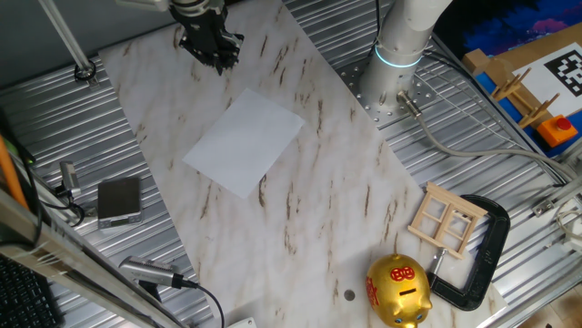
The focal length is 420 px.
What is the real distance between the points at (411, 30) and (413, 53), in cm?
8.0
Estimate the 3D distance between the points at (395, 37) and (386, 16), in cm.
5.5
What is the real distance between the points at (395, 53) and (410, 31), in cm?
8.0
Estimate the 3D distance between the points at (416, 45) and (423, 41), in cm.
1.9
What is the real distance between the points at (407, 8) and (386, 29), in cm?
11.1
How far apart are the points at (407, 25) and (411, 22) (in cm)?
1.5
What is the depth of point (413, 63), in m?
1.074
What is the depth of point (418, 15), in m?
0.921
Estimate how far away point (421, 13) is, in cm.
91.4
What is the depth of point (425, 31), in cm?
97.7
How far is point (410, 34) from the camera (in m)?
0.977
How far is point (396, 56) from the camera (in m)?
1.049
